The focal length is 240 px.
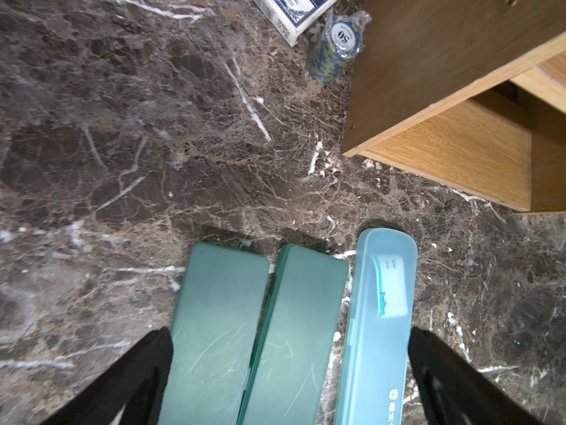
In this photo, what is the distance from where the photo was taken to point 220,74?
24.3cm

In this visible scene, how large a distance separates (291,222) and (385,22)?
216 millimetres

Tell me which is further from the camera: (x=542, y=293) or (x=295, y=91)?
(x=542, y=293)

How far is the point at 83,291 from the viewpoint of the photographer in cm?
20.2

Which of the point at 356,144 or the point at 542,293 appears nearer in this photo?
the point at 356,144

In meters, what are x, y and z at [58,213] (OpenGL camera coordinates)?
(-0.179, 0.000, -0.200)

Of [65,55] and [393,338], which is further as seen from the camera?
[393,338]

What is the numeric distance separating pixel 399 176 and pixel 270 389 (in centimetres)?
26.1

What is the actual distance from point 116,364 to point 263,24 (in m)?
0.300

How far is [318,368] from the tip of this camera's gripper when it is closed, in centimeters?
15.8

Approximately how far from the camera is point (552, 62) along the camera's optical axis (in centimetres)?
11.6

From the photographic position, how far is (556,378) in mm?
355

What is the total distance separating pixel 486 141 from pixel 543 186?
4.25 inches

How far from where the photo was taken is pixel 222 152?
239 millimetres

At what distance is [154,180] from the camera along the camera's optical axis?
0.725 feet

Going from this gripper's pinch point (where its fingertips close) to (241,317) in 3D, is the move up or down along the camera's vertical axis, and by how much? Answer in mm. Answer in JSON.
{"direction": "down", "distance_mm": 35}

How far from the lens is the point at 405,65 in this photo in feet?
0.629

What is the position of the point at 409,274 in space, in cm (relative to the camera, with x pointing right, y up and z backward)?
(14.7, -6.7, -27.0)

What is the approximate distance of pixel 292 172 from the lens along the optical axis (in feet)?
0.847

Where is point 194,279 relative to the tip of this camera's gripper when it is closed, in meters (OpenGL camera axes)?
(-0.077, -0.003, -0.104)

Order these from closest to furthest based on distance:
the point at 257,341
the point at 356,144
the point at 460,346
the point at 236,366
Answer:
1. the point at 236,366
2. the point at 257,341
3. the point at 356,144
4. the point at 460,346

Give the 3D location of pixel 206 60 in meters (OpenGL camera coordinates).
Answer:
(-0.076, 0.143, -0.240)

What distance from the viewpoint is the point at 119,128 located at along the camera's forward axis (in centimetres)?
21.6

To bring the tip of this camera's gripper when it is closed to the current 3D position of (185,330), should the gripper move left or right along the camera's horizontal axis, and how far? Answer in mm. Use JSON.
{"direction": "left", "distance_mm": 82}

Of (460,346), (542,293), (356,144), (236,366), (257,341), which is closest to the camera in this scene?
(236,366)

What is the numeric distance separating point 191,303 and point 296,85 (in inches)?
9.11

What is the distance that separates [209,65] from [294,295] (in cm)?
22.6
